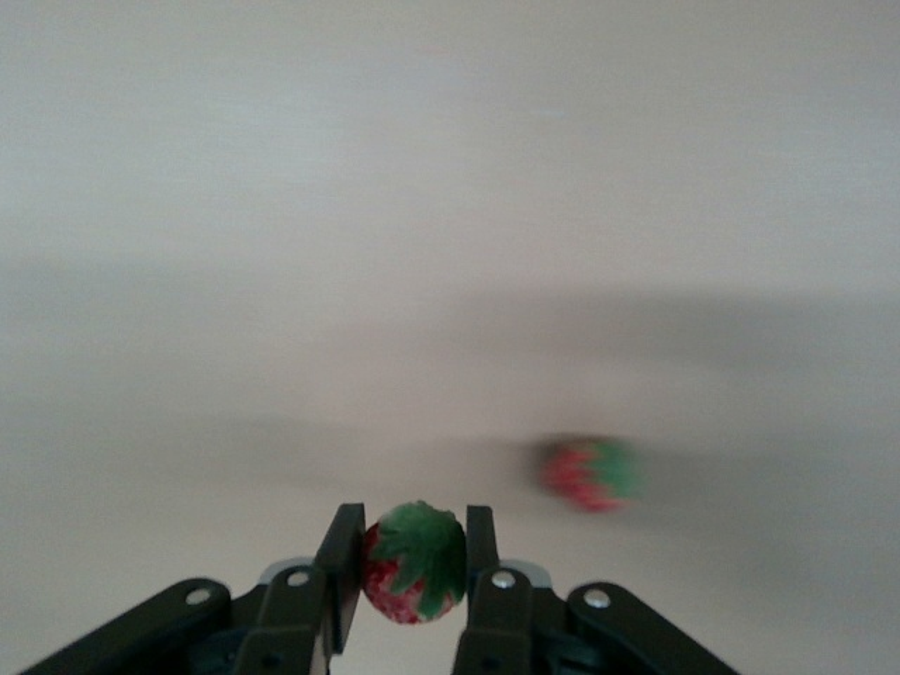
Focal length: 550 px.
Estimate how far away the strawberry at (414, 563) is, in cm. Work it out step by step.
Physical span: about 3.1 cm
Opposite edges: (414, 502), (414, 623)
Span in the image = 623 - 502 = 121 px
Depth = focal length * physical span / span in the image = 550 * 3.1 / 121 = 14.1 cm
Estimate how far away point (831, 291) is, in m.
0.228
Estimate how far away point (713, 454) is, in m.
0.248
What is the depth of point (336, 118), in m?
0.235
